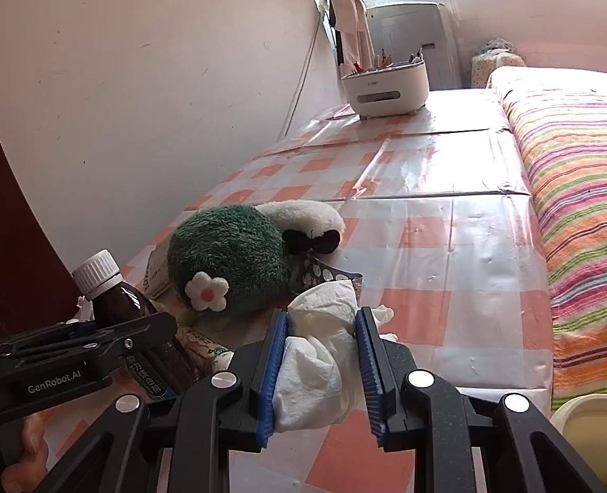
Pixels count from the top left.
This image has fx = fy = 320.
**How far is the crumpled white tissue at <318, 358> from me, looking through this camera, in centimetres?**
Around 10 centimetres.

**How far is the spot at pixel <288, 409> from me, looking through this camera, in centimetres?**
Around 9 centimetres.

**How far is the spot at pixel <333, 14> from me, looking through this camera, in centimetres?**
Around 128 centimetres.

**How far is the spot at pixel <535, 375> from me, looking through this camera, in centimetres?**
Around 15 centimetres.

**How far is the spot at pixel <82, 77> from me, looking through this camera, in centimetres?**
Around 52 centimetres.

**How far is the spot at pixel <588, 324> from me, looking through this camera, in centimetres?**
Around 17 centimetres.

